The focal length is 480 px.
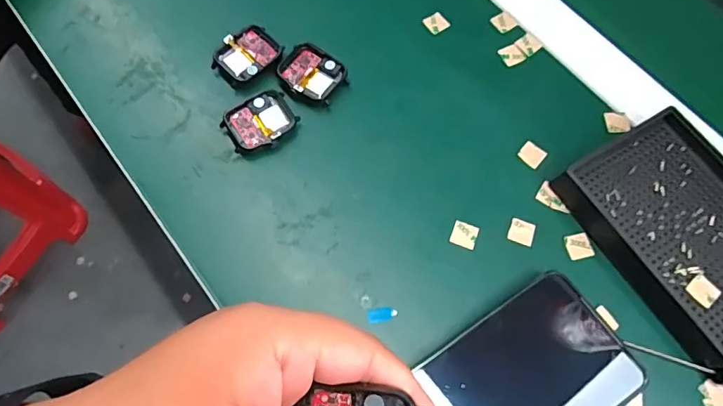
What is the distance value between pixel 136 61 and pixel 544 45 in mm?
301

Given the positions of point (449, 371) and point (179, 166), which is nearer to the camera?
point (449, 371)

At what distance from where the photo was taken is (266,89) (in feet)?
1.083

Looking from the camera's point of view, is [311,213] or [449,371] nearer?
[449,371]

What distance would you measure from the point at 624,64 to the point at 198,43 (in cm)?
31.2

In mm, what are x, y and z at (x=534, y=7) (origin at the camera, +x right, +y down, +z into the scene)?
(129, -149, 385)

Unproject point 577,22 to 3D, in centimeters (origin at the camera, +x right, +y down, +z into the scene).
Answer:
(16.0, -13.6, 38.5)

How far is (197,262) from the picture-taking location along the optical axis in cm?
28.8

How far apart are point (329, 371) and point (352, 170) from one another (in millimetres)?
178

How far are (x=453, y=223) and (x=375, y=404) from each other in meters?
0.169

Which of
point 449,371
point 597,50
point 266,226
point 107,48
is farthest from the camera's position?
point 597,50

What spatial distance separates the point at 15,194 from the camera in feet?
2.671

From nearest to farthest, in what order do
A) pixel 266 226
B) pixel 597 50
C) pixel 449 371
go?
pixel 449 371 < pixel 266 226 < pixel 597 50

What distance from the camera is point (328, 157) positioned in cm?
32.2

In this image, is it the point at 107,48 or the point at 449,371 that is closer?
the point at 449,371

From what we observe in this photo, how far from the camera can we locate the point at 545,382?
27.8 centimetres

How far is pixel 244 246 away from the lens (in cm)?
29.6

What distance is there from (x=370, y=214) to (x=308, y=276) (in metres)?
0.057

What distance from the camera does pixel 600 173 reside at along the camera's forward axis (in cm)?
32.4

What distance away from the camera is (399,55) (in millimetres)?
359

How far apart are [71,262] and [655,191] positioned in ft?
3.388

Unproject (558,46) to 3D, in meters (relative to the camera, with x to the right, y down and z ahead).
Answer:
(0.142, -0.115, 0.374)

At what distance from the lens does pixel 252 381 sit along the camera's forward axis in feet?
0.483
